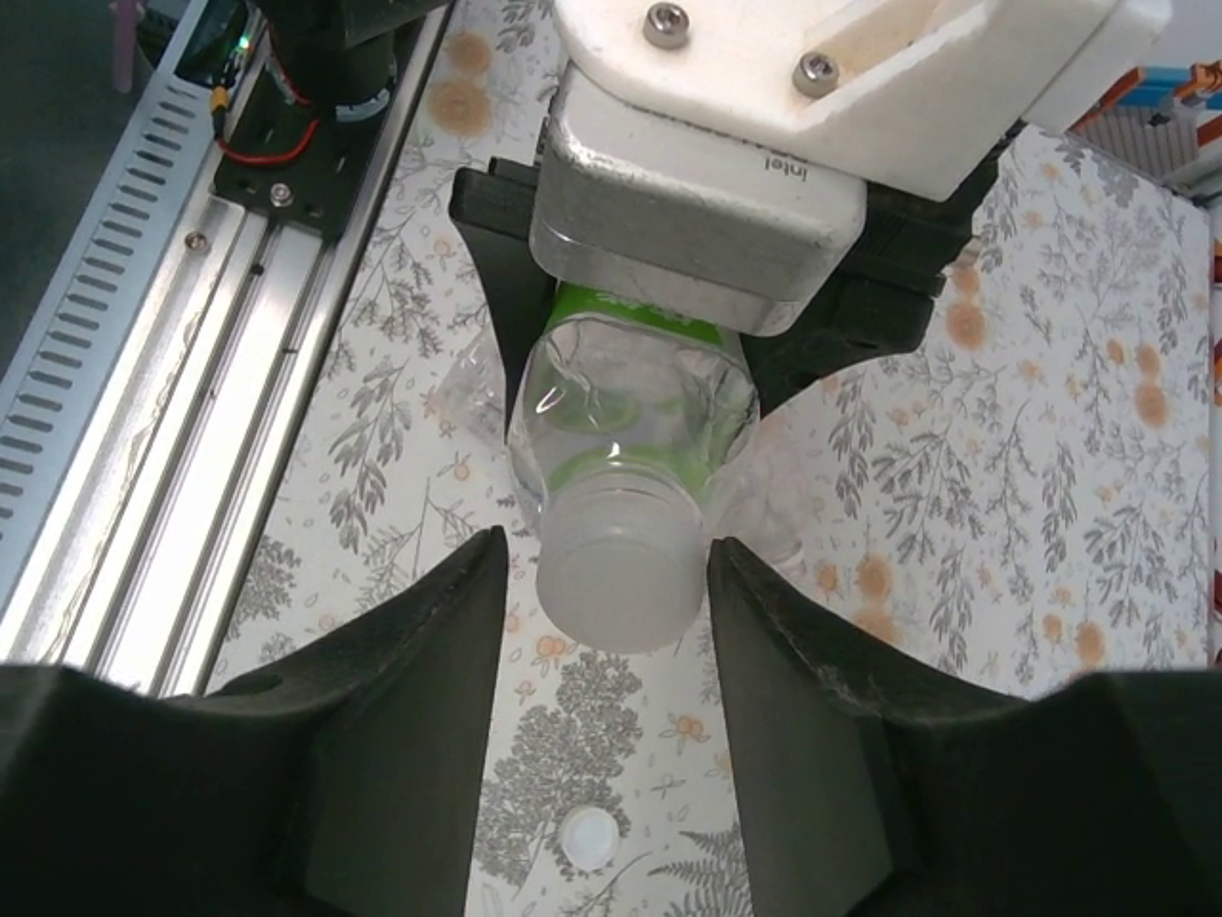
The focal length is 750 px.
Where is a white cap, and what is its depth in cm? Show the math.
Location: (621, 553)
Opposite edges: (621, 472), (621, 652)
Size in pixels = 652 - 472 = 180 px
Physical size: about 3.4 cm
Distance from the camera = focal length * physical size / size in pixels = 750 * 3.4 / 180 = 14.2 cm
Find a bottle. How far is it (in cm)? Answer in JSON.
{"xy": [634, 421], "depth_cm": 16.2}
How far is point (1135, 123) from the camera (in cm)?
72.6
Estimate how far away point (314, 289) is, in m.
0.420
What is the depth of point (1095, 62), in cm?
7.9
